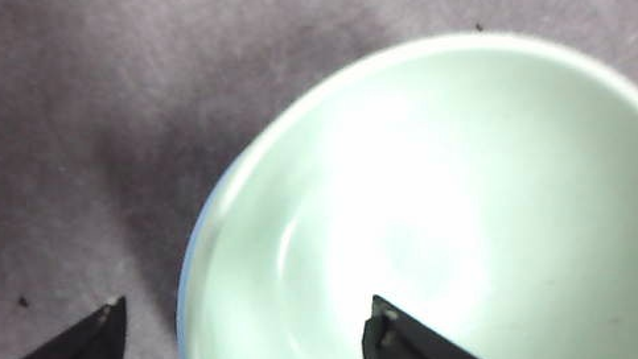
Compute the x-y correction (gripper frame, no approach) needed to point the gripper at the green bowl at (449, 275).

To center the green bowl at (449, 275) on the tool axis, the gripper moves 8 cm to the right and 4 cm down.

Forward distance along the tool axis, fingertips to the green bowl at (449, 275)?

Moving straight along its axis, the tool tip reaches the level of the green bowl at (449, 275) after 9 cm.

